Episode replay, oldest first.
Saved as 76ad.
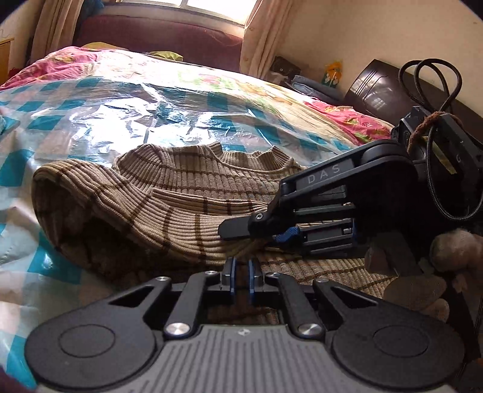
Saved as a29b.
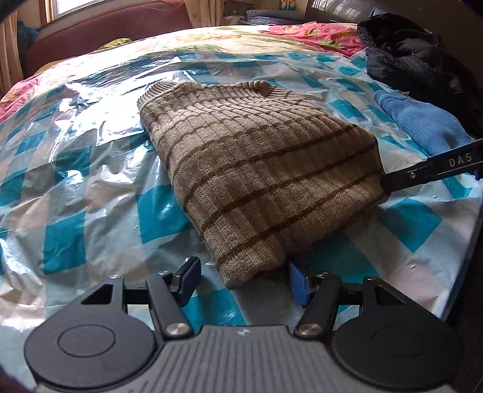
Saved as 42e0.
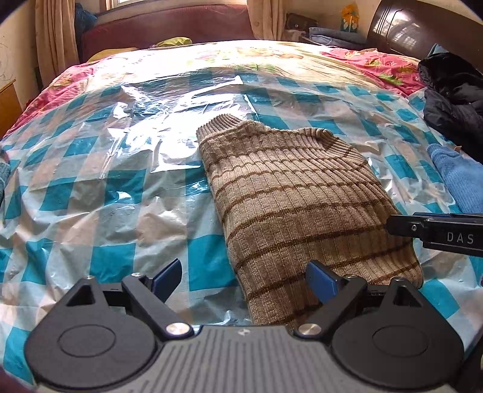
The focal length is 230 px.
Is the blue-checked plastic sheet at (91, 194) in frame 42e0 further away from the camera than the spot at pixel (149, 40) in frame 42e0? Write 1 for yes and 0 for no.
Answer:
0
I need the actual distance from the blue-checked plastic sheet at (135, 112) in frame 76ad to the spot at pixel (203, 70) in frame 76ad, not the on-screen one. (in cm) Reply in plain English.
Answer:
The Euclidean distance from the blue-checked plastic sheet at (135, 112) in frame 76ad to the spot at pixel (203, 70) in frame 76ad measures 73.8 centimetres.
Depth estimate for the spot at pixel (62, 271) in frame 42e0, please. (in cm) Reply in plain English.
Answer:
Looking through the camera, the spot at pixel (62, 271) in frame 42e0 is about 17.4 centimetres away.
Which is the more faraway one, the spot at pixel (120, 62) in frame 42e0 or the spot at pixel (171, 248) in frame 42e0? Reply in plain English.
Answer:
Seen from the camera, of the spot at pixel (120, 62) in frame 42e0 and the spot at pixel (171, 248) in frame 42e0 the further one is the spot at pixel (120, 62) in frame 42e0.
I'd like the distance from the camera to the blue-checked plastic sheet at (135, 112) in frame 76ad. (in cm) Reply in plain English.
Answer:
The blue-checked plastic sheet at (135, 112) in frame 76ad appears at a camera distance of 35.5 centimetres.
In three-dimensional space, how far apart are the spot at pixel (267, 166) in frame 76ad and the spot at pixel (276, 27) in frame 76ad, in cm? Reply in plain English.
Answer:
The distance from the spot at pixel (267, 166) in frame 76ad to the spot at pixel (276, 27) in frame 76ad is 207.0 centimetres.
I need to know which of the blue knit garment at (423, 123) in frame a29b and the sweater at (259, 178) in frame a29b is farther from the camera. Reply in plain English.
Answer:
Of the blue knit garment at (423, 123) in frame a29b and the sweater at (259, 178) in frame a29b, the more remote from the camera is the blue knit garment.
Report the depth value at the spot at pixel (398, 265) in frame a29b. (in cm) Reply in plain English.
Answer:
The z-distance from the camera to the spot at pixel (398, 265) in frame a29b is 16.0 centimetres.
